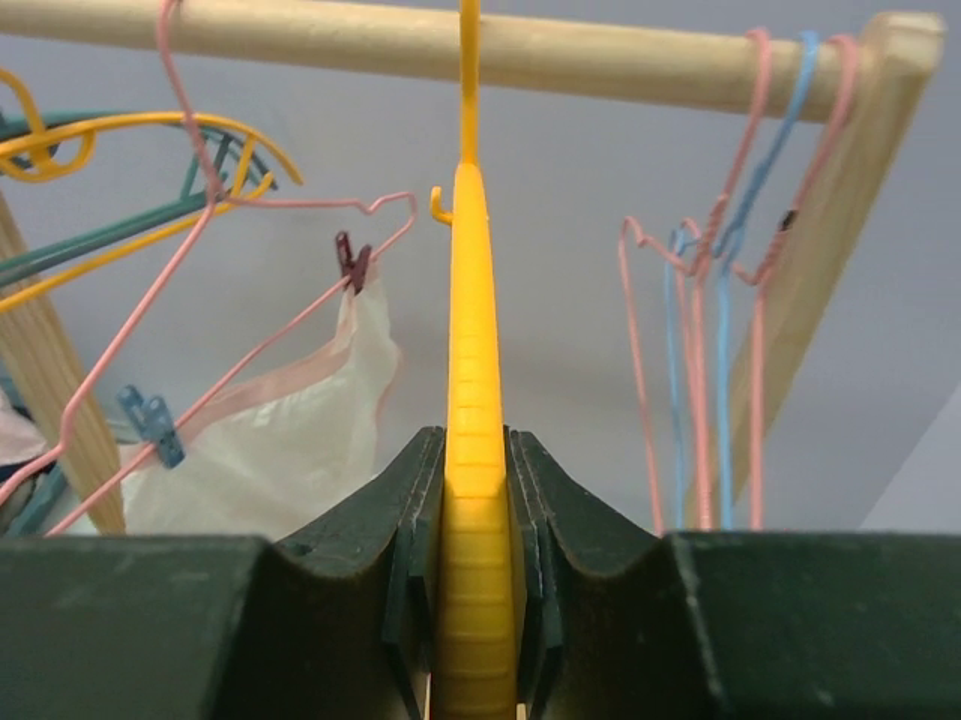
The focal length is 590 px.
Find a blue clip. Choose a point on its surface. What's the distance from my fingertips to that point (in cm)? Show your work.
Where the fingertips would meet: at (465, 432), depth: about 14.9 cm
Blue clip: at (152, 419), depth: about 32.2 cm
Forward = object depth - fingertip depth = 32.2 - 14.9 = 17.3 cm
Right of the fingertips: about -17.6 cm
Down from the fingertips: about 1.5 cm
Total distance = sqrt(forward^2 + right^2 + down^2) = sqrt(17.3^2 + (-17.6)^2 + 1.5^2) = 24.7 cm
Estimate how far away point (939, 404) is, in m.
0.578
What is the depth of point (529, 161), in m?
0.504
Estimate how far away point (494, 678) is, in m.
0.091
